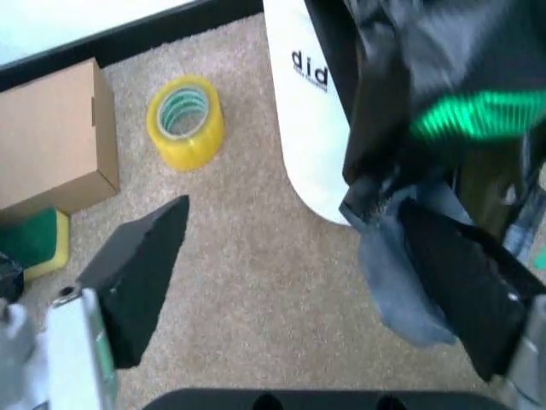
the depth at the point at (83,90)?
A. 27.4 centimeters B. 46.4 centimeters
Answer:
B
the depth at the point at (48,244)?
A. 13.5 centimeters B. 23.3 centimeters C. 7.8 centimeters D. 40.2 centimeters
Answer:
D
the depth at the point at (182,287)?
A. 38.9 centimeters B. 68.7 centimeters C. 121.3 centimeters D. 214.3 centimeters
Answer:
A
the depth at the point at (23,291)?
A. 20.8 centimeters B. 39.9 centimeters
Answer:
B
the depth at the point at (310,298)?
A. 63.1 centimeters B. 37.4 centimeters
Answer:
B
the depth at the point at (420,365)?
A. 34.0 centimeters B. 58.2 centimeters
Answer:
A
